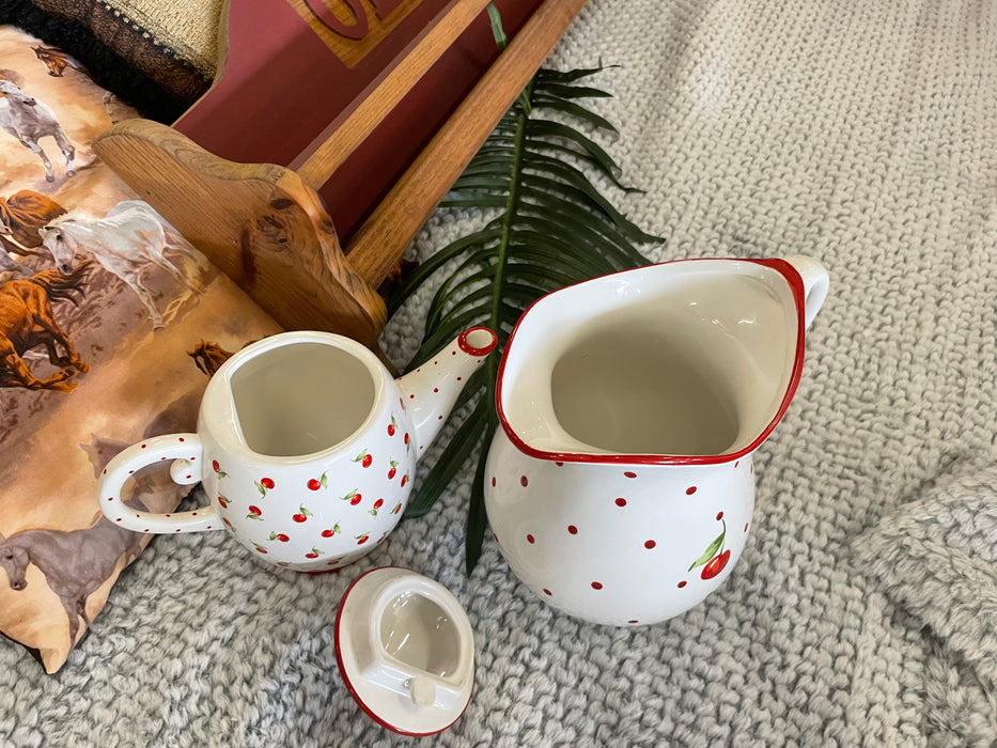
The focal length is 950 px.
[request] Can you tell how far the pitcher opening @ (655, 364) is from the camera?
[reply] About 503 mm
[request] Can you tell how far the green palm frond is from the camera?
[reply] About 642 mm
[request] Can you tell how far the teapot lid is from the camera?
[reply] About 484 mm
[request] Can you tell how far the point at (665, 108) is from the camera?
[reply] About 741 mm
[request] Can you tell how far the point at (124, 69) is from the camera?
[reply] About 573 mm
[request] Can you tell how far the point at (83, 192) is from the camera?
[reply] About 534 mm
[request] I need to know: is the point at (406, 299) over 400 mm from the camera? Yes or no?
[reply] Yes
